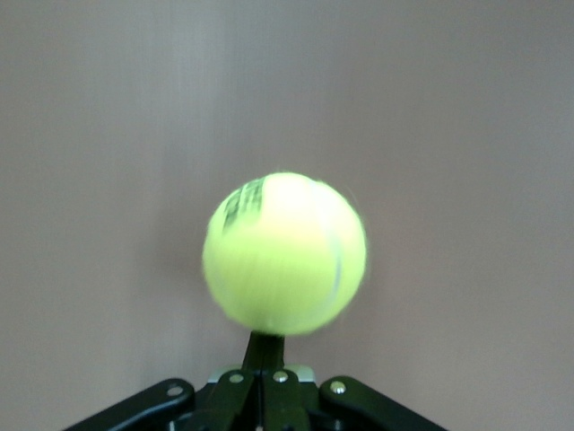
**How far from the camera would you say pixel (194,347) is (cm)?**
Measured from the camera, pixel (194,347) is 17.3cm away.

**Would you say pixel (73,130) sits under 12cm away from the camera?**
no

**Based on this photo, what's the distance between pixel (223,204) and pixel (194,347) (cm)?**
As the crow flies, pixel (223,204) to pixel (194,347) is 7.9cm.

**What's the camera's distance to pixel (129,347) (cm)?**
Pixel (129,347) sits 16.8cm from the camera.

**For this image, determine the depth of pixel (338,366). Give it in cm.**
The range from the camera to pixel (338,366) is 18.5cm.

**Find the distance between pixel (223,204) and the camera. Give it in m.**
Pixel (223,204) lies at roughly 0.143m from the camera.

